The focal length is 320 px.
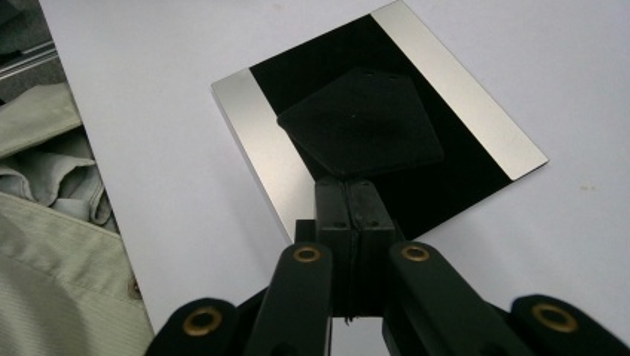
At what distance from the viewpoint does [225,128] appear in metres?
0.218

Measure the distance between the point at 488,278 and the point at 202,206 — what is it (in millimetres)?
169

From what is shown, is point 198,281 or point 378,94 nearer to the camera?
point 198,281

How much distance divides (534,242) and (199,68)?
0.246 meters

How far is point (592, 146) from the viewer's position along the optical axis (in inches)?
7.89

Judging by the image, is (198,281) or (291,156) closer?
(198,281)

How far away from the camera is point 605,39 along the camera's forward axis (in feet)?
0.754

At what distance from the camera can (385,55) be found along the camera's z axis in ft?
0.752

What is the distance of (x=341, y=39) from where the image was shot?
9.33 inches

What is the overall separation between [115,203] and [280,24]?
0.571 feet

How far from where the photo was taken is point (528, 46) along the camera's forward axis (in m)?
0.230

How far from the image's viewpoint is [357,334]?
0.169 m

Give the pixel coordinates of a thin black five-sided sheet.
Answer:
[361,125]

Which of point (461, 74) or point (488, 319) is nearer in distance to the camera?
point (488, 319)

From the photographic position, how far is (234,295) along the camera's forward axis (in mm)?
178

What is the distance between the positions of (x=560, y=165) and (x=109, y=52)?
32.7 centimetres

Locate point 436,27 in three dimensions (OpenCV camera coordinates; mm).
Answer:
(91, -113, 240)

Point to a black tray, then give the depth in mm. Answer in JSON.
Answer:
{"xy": [476, 119], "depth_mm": 208}

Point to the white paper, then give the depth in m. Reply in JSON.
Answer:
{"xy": [149, 149], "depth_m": 0.215}

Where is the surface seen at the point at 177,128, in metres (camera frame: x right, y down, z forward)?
(-0.093, -0.034, 0.220)
